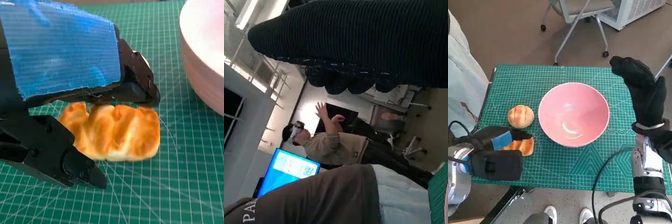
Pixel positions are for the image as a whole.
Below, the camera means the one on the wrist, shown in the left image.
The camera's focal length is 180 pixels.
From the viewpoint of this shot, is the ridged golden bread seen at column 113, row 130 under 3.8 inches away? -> No.
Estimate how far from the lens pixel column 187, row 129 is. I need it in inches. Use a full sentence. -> The range from the camera to pixel column 187, row 129 is 8.5 inches.
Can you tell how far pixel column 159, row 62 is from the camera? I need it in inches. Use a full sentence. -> The distance from the camera to pixel column 159, row 62 is 11.3 inches.
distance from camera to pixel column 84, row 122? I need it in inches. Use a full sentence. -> Pixel column 84, row 122 sits 7.5 inches from the camera.
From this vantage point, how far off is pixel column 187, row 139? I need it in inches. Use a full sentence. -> The photo places pixel column 187, row 139 at a depth of 8.3 inches.
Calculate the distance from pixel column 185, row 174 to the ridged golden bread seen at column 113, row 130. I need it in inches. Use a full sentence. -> In the real scene, pixel column 185, row 174 and the ridged golden bread seen at column 113, row 130 are separated by 3.6 inches, point to point.
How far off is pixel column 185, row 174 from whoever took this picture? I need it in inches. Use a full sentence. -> Measured from the camera, pixel column 185, row 174 is 7.4 inches away.
